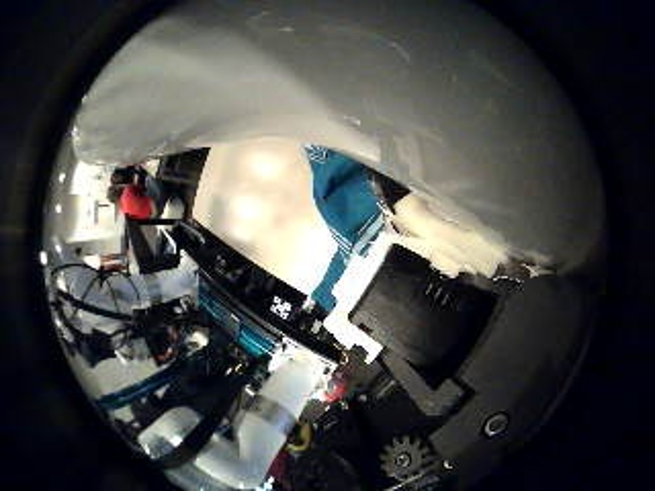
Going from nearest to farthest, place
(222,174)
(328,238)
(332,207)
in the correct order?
(332,207) < (328,238) < (222,174)

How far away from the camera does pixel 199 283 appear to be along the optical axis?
38.9cm

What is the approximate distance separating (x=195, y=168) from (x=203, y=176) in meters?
1.492

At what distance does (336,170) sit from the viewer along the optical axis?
21.5 centimetres

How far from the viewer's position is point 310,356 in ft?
0.924

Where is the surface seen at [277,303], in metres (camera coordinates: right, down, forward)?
(-0.122, 0.153, 0.357)

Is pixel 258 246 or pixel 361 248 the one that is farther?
pixel 258 246

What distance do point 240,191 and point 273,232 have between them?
16.7 cm

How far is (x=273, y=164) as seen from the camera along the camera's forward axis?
35.1cm

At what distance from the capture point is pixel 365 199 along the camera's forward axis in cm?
24.0

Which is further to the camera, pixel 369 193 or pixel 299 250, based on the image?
pixel 299 250

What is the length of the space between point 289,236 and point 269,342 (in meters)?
0.268

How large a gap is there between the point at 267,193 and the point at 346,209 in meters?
0.227

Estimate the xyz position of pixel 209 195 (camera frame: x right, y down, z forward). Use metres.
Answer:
(-0.396, -0.159, 0.434)

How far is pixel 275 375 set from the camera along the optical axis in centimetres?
24.9

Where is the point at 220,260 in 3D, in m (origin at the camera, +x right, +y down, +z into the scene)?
(-0.332, 0.059, 0.422)

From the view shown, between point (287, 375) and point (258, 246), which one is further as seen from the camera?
point (258, 246)

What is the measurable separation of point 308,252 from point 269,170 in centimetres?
22.9

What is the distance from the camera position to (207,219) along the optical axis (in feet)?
1.443

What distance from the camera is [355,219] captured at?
0.237 metres

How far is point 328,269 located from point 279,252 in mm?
128

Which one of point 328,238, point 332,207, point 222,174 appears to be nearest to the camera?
point 332,207

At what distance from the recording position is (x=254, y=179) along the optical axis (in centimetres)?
37.0
